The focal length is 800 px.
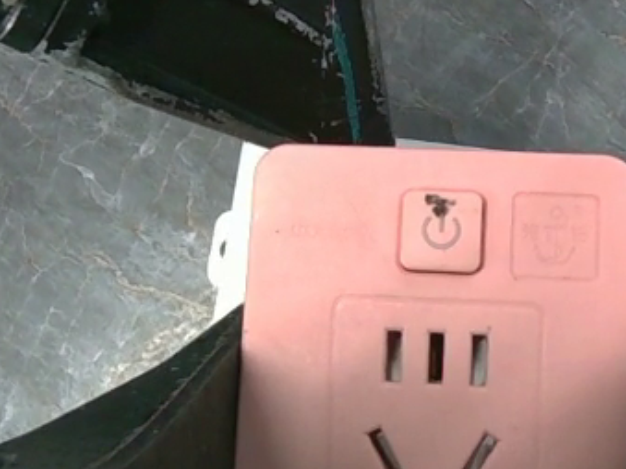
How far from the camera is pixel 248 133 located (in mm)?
160

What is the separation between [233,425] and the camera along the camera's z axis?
0.396ft

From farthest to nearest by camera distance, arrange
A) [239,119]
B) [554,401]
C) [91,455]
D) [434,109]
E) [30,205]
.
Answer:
[30,205]
[434,109]
[239,119]
[554,401]
[91,455]

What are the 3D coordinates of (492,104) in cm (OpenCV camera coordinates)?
(6.2, -4.5, 27.1)

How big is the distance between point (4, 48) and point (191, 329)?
12.3cm

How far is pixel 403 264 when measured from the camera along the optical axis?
4.63 inches

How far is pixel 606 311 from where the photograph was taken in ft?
0.366

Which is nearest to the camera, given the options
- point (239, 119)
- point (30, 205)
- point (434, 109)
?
point (239, 119)

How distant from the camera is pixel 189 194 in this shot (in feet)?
0.940

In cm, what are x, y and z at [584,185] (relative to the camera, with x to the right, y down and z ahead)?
(4.1, -0.7, 11.6)

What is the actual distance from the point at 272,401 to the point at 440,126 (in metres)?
0.172

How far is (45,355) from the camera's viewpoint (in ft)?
0.944

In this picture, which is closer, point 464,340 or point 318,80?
point 464,340

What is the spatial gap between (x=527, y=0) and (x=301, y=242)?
189 mm

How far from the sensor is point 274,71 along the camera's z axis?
0.155 m

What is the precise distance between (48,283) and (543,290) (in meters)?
0.216

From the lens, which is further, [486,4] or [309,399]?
[486,4]

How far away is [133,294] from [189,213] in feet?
0.108

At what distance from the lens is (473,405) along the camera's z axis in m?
0.113

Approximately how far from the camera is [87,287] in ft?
0.946

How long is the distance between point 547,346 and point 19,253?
226mm

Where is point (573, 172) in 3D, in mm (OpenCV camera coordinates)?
(39, -9, 116)
